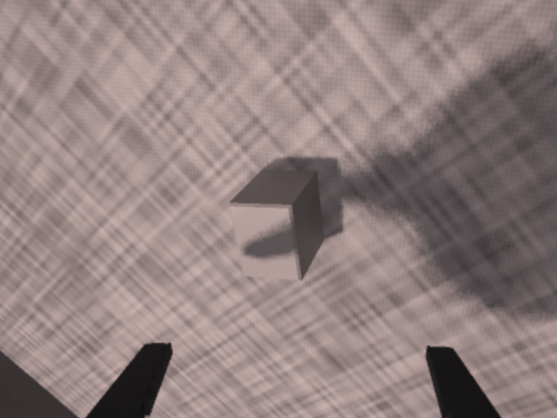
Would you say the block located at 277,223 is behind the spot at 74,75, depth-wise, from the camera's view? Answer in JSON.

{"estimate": false}

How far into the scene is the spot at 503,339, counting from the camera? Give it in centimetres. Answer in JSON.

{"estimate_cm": 18.5}

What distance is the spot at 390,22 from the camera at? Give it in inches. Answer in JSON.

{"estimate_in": 6.0}

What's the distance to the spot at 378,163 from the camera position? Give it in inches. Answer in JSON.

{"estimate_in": 6.8}

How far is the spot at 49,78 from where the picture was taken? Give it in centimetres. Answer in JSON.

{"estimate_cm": 20.6}

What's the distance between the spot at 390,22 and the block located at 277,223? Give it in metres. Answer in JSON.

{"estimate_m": 0.070}

